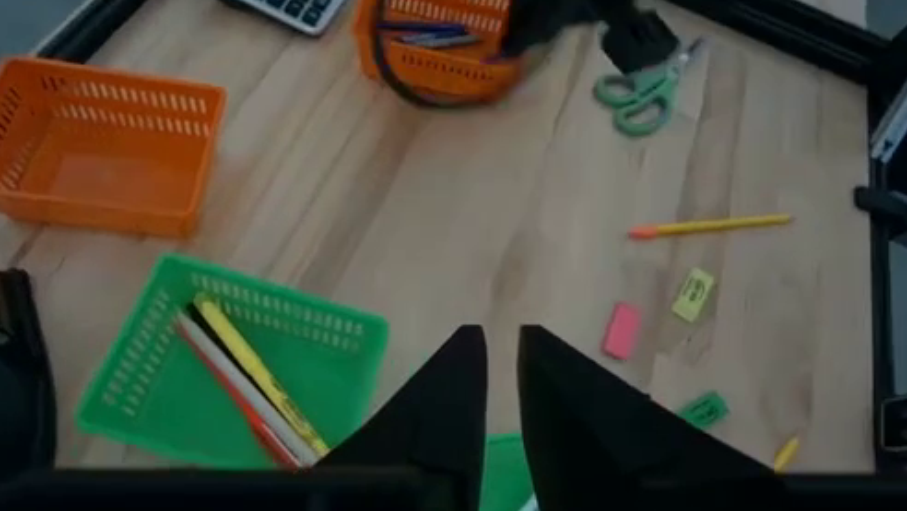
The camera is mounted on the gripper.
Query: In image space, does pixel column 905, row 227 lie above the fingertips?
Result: yes
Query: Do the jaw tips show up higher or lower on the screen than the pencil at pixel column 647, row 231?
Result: lower
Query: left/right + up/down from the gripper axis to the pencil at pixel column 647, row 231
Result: 6.3 inches right and 4.1 inches down
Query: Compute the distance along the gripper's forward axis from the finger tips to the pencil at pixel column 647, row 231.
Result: 16.0 inches
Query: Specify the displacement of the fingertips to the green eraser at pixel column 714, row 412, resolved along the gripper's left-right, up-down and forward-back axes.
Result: 7.5 inches right, 8.6 inches down and 11.7 inches forward
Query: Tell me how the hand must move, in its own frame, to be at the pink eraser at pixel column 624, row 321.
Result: 5.0 inches right, 6.4 inches down and 13.4 inches forward
